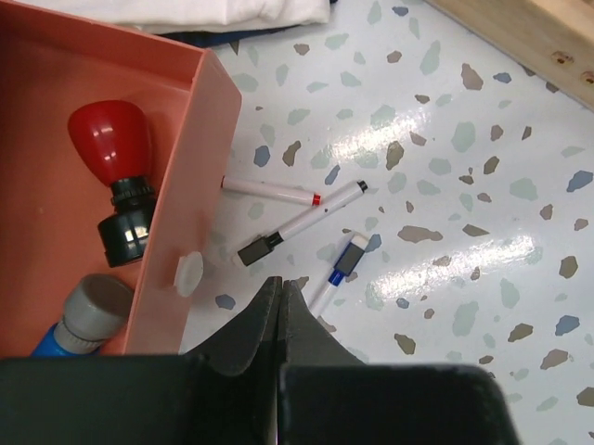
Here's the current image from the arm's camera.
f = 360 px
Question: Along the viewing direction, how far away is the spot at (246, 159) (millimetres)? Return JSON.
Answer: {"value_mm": 269}

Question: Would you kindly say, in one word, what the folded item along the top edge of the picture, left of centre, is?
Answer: Cloth

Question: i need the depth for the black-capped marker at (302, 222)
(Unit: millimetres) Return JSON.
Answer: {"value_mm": 263}

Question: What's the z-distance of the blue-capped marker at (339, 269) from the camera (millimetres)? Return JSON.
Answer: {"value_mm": 256}

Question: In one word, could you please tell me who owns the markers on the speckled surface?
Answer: Unknown

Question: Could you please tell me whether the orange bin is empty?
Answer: No, the orange bin has objects inside it.

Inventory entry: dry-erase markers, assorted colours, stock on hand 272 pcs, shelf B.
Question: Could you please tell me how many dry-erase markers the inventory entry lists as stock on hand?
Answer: The inventory entry lists 272 pcs of dry-erase markers on hand.

